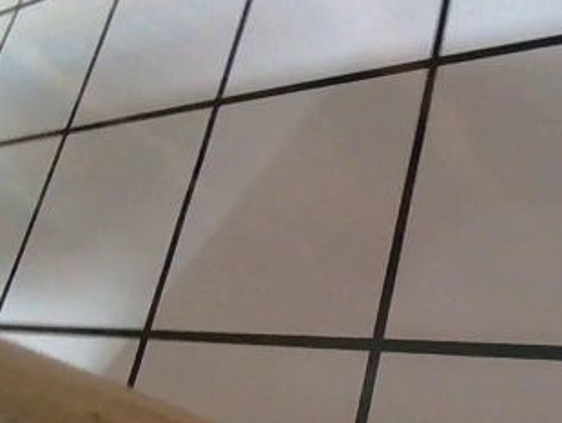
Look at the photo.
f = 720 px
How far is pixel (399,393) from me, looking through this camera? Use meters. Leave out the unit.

0.194

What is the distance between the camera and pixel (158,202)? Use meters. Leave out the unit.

0.300

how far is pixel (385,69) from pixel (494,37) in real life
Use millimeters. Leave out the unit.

41

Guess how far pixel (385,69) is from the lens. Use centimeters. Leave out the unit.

25.7

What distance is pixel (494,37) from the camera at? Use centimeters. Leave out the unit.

23.3

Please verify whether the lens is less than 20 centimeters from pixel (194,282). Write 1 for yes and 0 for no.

0

